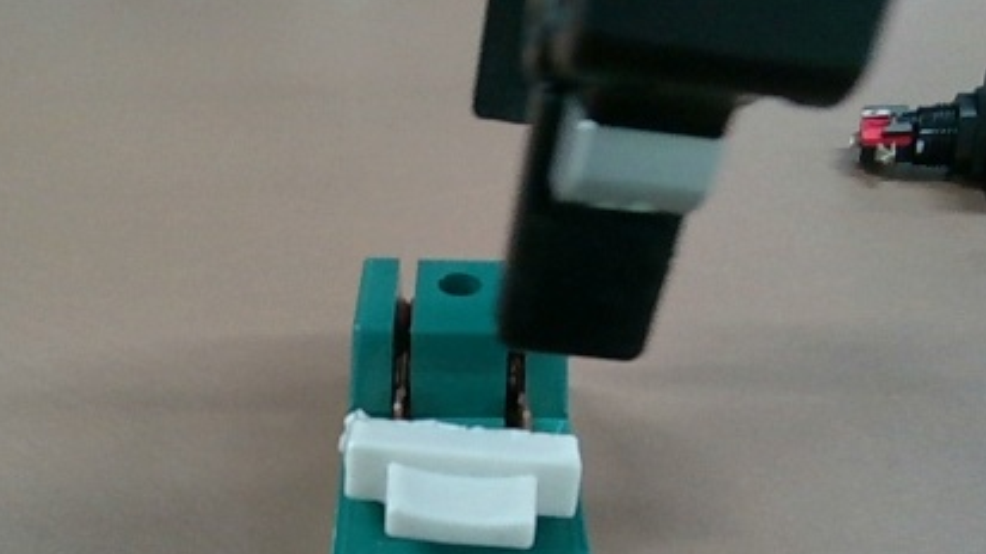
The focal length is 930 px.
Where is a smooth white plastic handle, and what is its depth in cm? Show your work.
Location: (461, 481)
Opposite edges: (344, 472), (576, 496)
Apparent span = sqrt((576 - 344)**2 + (496 - 472)**2) = 233 px
Real span ~ 3.7 cm
Distance = focal length * real span / apparent span = 930 * 3.7 / 233 = 14.8 cm
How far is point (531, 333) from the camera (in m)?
0.13
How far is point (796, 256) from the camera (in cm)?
28.9
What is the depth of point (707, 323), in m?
0.26
